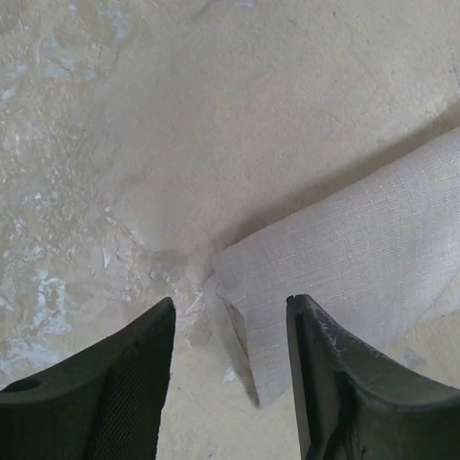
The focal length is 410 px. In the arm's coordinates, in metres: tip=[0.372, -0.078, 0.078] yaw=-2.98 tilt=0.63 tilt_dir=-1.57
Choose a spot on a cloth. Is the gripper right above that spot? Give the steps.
Cloth: at (380, 251)
Spot straight below the gripper: (229, 263)
Offset right in the picture ≈ 0.070 m
Offset up in the picture ≈ 0.007 m
Picture right, in the arm's axes = (cos(yaw), sin(yaw)) = (cos(-2.98), sin(-2.98)) = (-0.987, -0.161)
Picture up, in the arm's axes = (-sin(yaw), cos(yaw)) = (0.161, -0.987)
Move = offset right · picture right + offset up · picture up = 0.070 · (-0.987, -0.161) + 0.007 · (0.161, -0.987) = (-0.068, -0.018) m
Target = tip + move = (0.372, -0.078) + (-0.068, -0.018) = (0.304, -0.096) m
Distance to move = √((-0.068)² + (-0.018)²) = 0.070 m
Lined up (within 0.02 m)? 0.070 ≥ 0.02, so no
